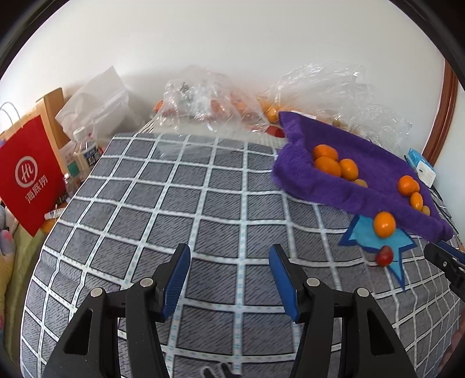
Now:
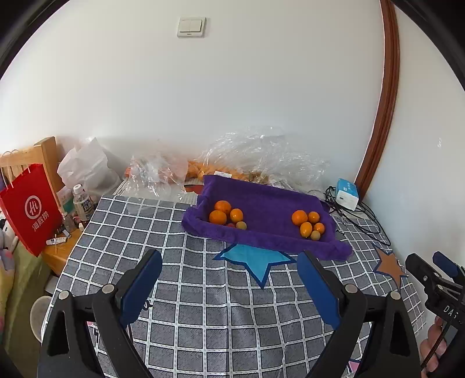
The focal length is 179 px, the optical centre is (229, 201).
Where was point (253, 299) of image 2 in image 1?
[399, 312]
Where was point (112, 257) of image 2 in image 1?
[123, 247]
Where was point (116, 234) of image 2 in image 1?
[135, 195]
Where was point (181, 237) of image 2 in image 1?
[277, 199]
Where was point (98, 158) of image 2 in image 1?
[115, 93]
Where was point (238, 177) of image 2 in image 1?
[324, 121]
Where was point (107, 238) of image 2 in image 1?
[116, 205]
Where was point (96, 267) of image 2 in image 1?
[86, 270]
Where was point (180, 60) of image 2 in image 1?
out of view
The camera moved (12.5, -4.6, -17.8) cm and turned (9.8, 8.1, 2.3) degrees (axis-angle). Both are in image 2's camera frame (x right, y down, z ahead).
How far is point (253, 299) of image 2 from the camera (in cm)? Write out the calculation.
Same point in image 1: (399, 312)
Lens distortion: too large to triangulate
Depth by eye ≈ 27.3 cm
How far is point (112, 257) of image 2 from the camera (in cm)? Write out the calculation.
Same point in image 1: (123, 247)
Lens distortion: too large to triangulate
Depth by eye ≈ 28.5 cm
